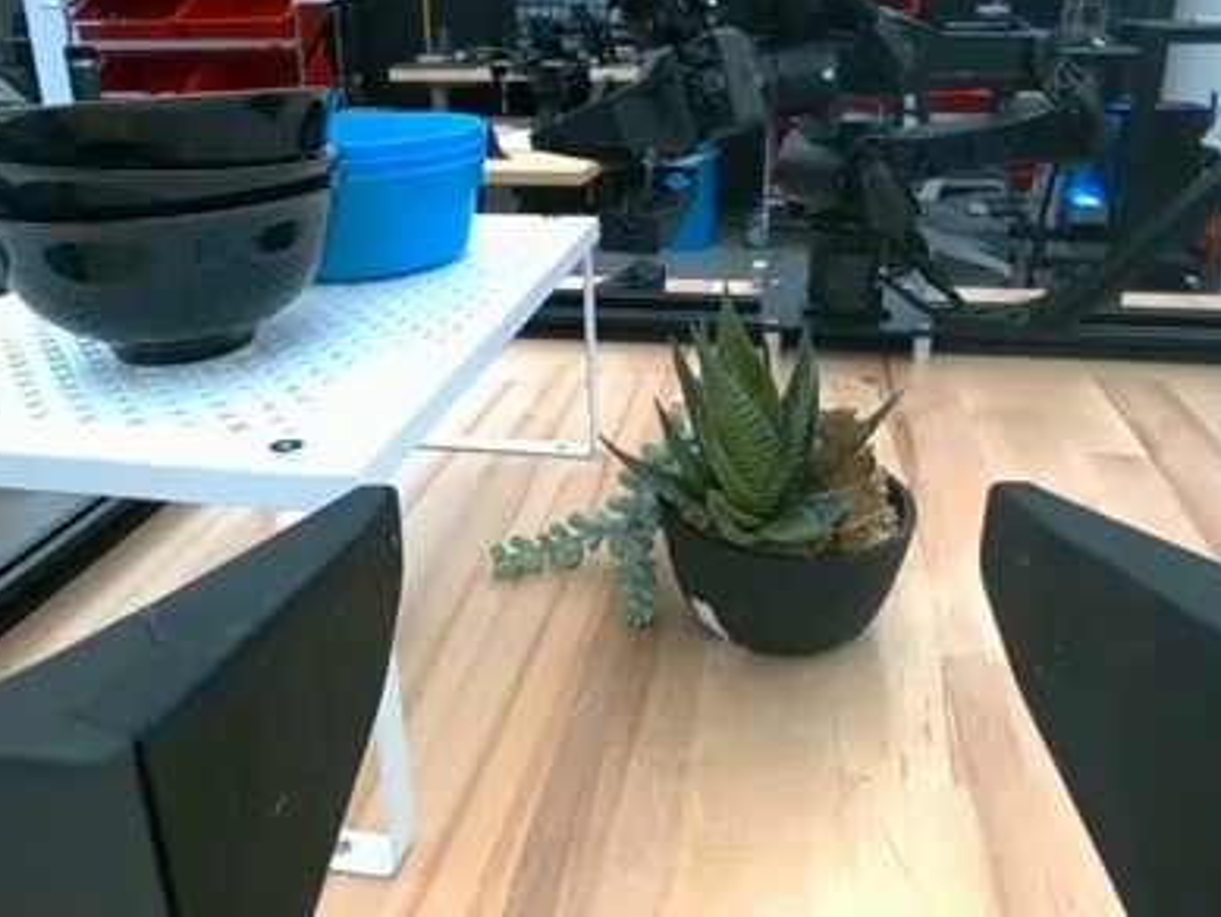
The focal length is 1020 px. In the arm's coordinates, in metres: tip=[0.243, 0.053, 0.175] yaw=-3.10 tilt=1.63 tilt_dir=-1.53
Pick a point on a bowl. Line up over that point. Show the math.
Bowl: at (158, 287)
Spot straight below the gripper: below the image
Offset right in the image ≈ -0.147 m
Offset up in the image ≈ 0.199 m
Image right, in the arm's axes = (cos(yaw), sin(yaw)) = (cos(-3.10), sin(-3.10)) = (-0.999, -0.042)
Image up, in the arm's axes = (-sin(yaw), cos(yaw)) = (0.042, -0.999)
Move = offset right × image right + offset up × image up = -0.147 × (-0.999, -0.042) + 0.199 × (0.042, -0.999) = (0.155, -0.193) m
Target = tip + move = (0.243, 0.053) + (0.155, -0.193) = (0.398, -0.140) m
Distance to move = √(0.155² + (-0.193)²) = 0.248 m
Already lined up (within 0.02 m)? 0.248 ≥ 0.02, so no
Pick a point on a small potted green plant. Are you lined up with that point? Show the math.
Small potted green plant: at (767, 494)
Spot straight below the gripper: below the image
Offset right in the image ≈ 0.046 m
Offset up in the image ≈ 0.244 m
Image right, in the arm's axes = (cos(yaw), sin(yaw)) = (cos(-3.10), sin(-3.10)) = (-0.999, -0.042)
Image up, in the arm's axes = (-sin(yaw), cos(yaw)) = (0.042, -0.999)
Move = offset right × image right + offset up × image up = 0.046 × (-0.999, -0.042) + 0.244 × (0.042, -0.999) = (-0.036, -0.246) m
Target = tip + move = (0.243, 0.053) + (-0.036, -0.246) = (0.207, -0.193) m
Distance to move = √((-0.036)² + (-0.246)²) = 0.249 m
Lined up (within 0.02 m)? 0.249 ≥ 0.02, so no
